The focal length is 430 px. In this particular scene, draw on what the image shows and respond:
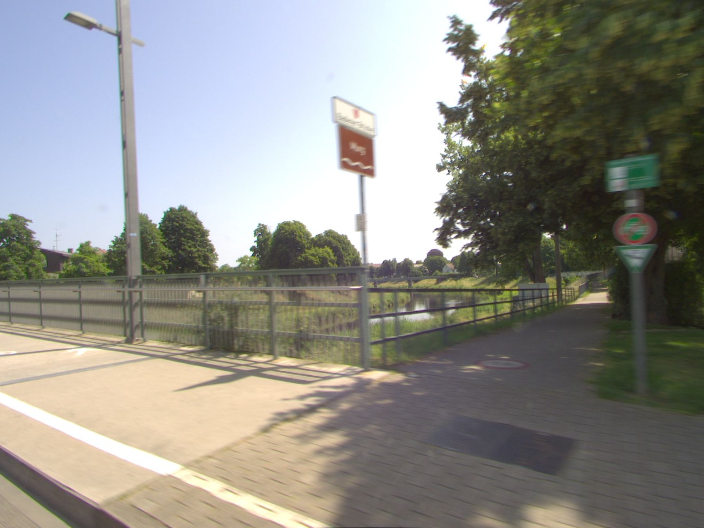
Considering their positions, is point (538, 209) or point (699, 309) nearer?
point (538, 209)

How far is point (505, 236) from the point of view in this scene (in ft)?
41.0

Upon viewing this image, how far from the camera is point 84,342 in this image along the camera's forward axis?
364 inches

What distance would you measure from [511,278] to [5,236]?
67497 mm

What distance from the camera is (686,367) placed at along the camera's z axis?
221 inches

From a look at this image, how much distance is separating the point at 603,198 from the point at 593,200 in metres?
0.32

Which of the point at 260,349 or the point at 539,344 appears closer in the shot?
the point at 260,349

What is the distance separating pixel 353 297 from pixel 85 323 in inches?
312

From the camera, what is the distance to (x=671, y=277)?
46.6ft

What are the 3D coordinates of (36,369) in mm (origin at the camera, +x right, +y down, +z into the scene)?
(-4700, 1520, 6625)

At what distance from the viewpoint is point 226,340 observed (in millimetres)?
7078

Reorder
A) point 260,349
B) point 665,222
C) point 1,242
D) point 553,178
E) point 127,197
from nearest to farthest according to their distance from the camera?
1. point 260,349
2. point 127,197
3. point 665,222
4. point 553,178
5. point 1,242

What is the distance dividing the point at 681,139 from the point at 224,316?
22.9ft

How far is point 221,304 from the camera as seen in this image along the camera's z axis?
720 centimetres

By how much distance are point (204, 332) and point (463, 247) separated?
10.4m

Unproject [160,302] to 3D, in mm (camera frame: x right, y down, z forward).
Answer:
(-3618, 712, 8322)

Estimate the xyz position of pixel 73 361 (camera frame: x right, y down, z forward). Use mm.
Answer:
(-4507, 1518, 7164)

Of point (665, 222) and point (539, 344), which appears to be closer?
point (539, 344)

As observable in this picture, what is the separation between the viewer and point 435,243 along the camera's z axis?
14.9 m

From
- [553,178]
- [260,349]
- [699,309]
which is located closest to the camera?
[260,349]

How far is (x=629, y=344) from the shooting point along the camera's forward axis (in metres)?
7.86

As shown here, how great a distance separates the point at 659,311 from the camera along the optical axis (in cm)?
1304

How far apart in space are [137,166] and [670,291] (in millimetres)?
16045
